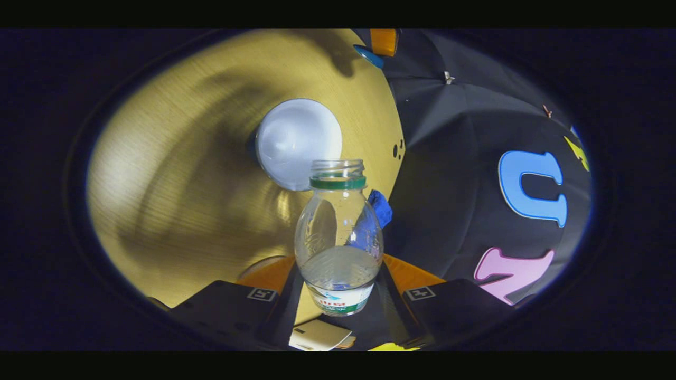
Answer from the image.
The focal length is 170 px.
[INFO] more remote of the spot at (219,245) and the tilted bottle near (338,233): the spot at (219,245)
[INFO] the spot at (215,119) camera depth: 89 mm
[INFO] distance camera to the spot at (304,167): 131 mm
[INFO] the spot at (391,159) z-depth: 479 mm
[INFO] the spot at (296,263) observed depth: 117 mm
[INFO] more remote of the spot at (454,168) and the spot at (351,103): the spot at (454,168)
